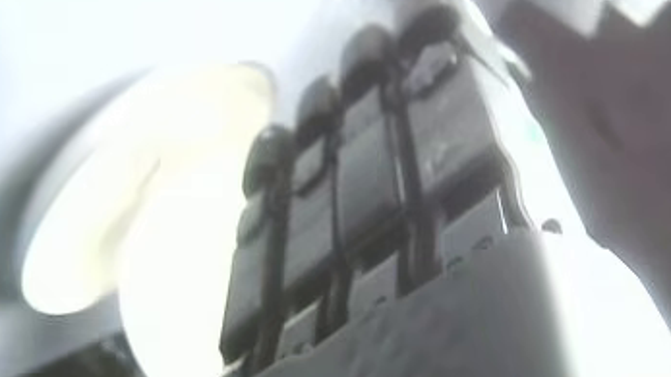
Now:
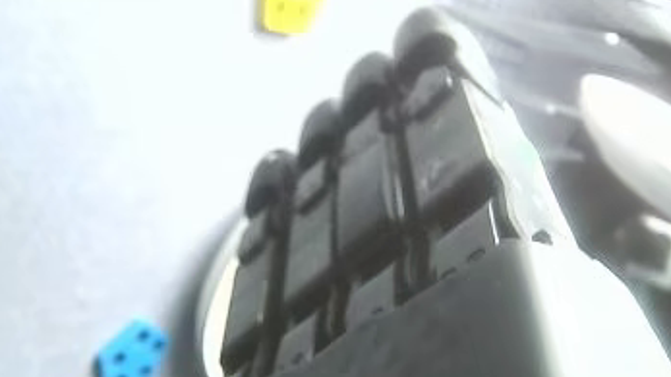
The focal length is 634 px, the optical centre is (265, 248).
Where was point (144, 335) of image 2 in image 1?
out of view
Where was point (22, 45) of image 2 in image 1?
out of view
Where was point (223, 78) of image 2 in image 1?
out of view
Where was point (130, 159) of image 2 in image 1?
out of view
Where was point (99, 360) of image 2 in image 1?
out of view
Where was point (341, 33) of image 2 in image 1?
out of view
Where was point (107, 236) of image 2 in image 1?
out of view
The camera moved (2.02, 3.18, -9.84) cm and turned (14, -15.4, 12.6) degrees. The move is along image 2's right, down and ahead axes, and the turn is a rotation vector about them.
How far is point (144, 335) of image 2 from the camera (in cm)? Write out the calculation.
In image 1: out of view, so can't triangulate
Depth ≈ 38.0 cm
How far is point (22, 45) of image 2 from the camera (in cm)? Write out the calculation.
In image 1: out of view, so can't triangulate
Depth ≈ 25.4 cm
